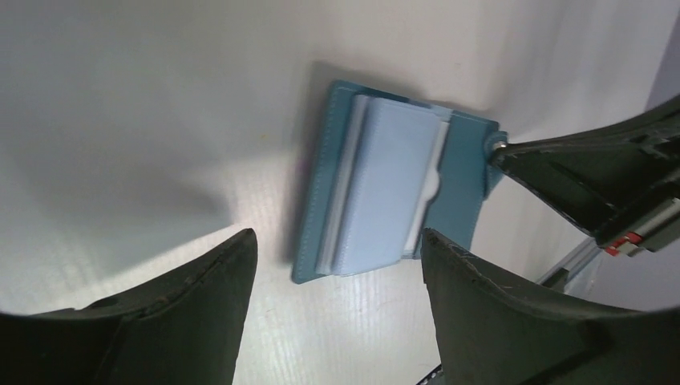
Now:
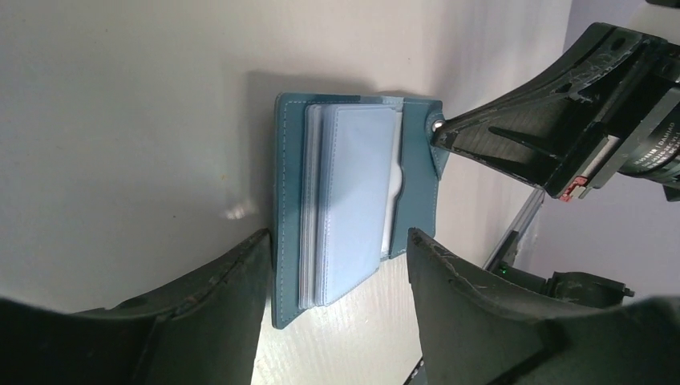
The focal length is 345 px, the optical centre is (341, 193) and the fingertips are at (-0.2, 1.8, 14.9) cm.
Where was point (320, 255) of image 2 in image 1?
[343, 231]
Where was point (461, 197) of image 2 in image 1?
[504, 220]
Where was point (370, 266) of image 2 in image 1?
[390, 256]
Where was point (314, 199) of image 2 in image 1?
[345, 176]
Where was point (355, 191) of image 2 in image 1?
[385, 179]
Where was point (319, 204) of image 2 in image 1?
[351, 183]
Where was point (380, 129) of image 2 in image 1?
[421, 131]
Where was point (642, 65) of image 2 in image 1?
out of view
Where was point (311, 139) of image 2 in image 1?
[354, 123]
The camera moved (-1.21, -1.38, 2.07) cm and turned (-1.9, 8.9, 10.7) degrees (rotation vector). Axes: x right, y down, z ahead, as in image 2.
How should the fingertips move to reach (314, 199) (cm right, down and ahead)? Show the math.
In image 1: (345, 176)
Lens distortion: small
Corrected for the turn = (345, 176) rotated by (1.9, -8.9, -10.7) degrees = (287, 169)
Disparity in y = 169 − 199 = -30 px
Pixels from centre = 169 − 193 = -24 px
Depth = (focal length × move down − pixels from centre × move ahead) ÷ disparity = (345 × (-1.38) − (-24) × 2.07) ÷ (-30) = (-476.1 − (-49.68)) ÷ (-30) = -426.42 ÷ (-30) = 14.2 cm
Right of the camera = (x − centre x) × depth ÷ focal length = (314 − 341) × 14.2 ÷ 345 = -1.1 cm
Down from the camera = (y − centre y) × depth ÷ focal length = (199 − 193) × 14.2 ÷ 345 = 0.2 cm
From the fingertips = (right, down, depth) − fingertips = (-1.1, 0.2, 14.2) − (-0.2, 1.8, 14.9) = (-0.9, -1.6, -0.7) cm
Between the fingers? maybe
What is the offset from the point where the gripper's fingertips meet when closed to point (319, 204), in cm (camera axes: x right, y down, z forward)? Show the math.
In image 1: (351, 183)
Lens distortion: small
Corrected for the turn = (351, 183) rotated by (1.9, -8.9, -10.7) degrees = (294, 175)
Disparity in y = 175 − 204 = -29 px
Pixels from centre = 175 − 193 = -18 px
Depth = (focal length × move down − pixels from centre × move ahead) ÷ disparity = (345 × (-1.38) − (-18) × 2.07) ÷ (-29) = (-476.1 − (-37.26)) ÷ (-29) = -438.84 ÷ (-29) = 15.1 cm
Right of the camera = (x − centre x) × depth ÷ focal length = (319 − 341) × 15.1 ÷ 345 = -1.0 cm
Down from the camera = (y − centre y) × depth ÷ focal length = (204 − 193) × 15.1 ÷ 345 = 0.5 cm
From the fingertips = (right, down, depth) − fingertips = (-1.0, 0.5, 15.1) − (-0.2, 1.8, 14.9) = (-0.8, -1.3, 0.2) cm
Between the fingers? maybe
